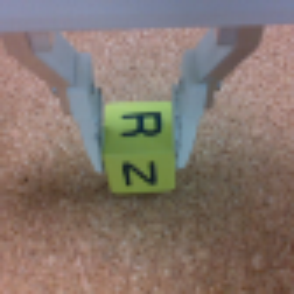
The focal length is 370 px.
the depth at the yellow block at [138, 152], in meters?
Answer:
0.175 meters
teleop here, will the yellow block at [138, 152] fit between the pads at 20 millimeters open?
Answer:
no
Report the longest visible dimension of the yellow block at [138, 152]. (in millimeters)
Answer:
46 millimeters
